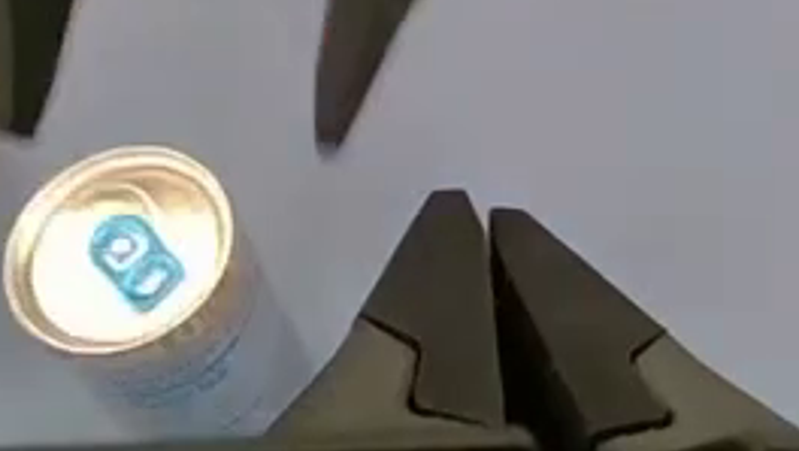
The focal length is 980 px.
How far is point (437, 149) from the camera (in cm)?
38.5
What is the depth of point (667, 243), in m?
0.349
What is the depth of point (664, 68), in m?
0.397
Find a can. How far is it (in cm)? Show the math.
Pixel: (137, 292)
Edge pixels: (54, 350), (254, 255)
Span in the image = sqrt((254 - 54)^2 + (350 - 255)^2) = 221 px
Real span ≈ 4.7 cm
Depth = focal length * real span / span in the image = 980 * 4.7 / 221 = 20.8 cm
